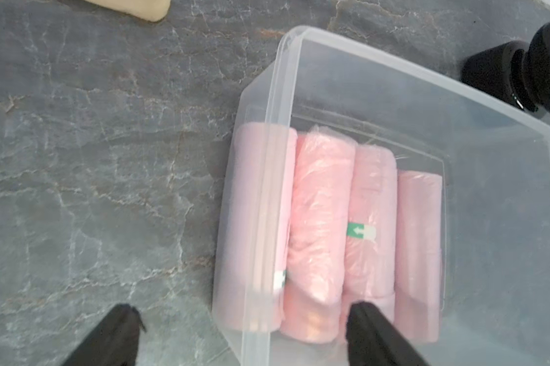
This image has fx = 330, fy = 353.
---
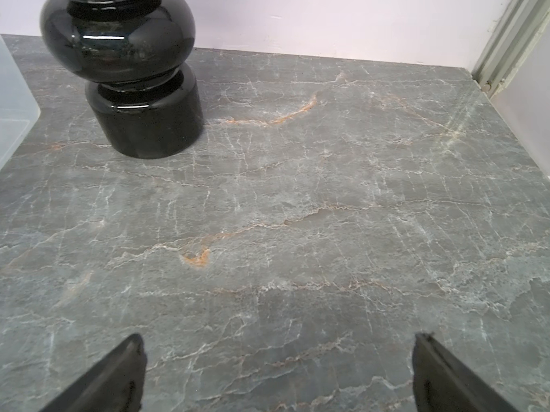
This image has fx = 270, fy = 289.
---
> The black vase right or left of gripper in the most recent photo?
left
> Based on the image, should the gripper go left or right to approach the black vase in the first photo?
right
